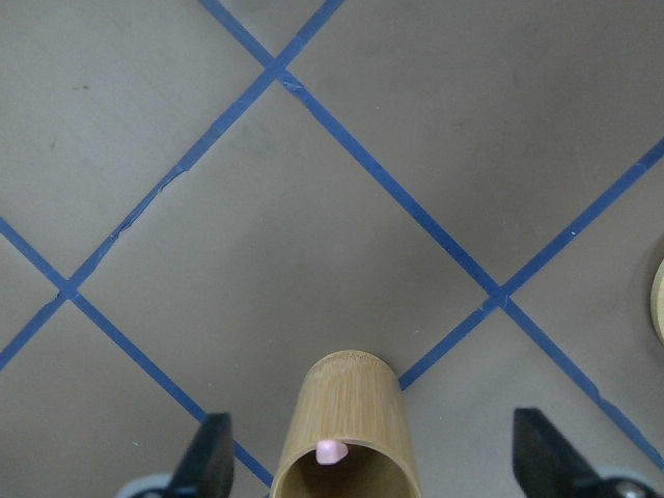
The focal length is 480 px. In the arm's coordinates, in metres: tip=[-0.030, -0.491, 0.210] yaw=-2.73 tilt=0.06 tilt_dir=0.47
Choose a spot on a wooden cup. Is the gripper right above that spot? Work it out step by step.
Wooden cup: pixel (349, 402)
Where the gripper would land: (367, 298)
Error right in the image ~ -0.012 m
Error up in the image ~ -0.046 m
Image right, in the arm's axes = (cos(yaw), sin(yaw)) = (cos(-2.73), sin(-2.73)) = (-0.916, -0.400)
Image up, in the arm's axes = (-sin(yaw), cos(yaw)) = (0.400, -0.916)
Move = error right * image right + error up * image up = -0.012 * (-0.916, -0.400) + (-0.046) * (0.400, -0.916) = (-0.007, 0.047) m
New position = tip + move = (-0.030, -0.491) + (-0.007, 0.047) = (-0.037, -0.444) m
Distance to move = sqrt((-0.007)**2 + 0.047**2) = 0.048 m
Lined up (within 0.02 m)? 0.048 >= 0.02, so no
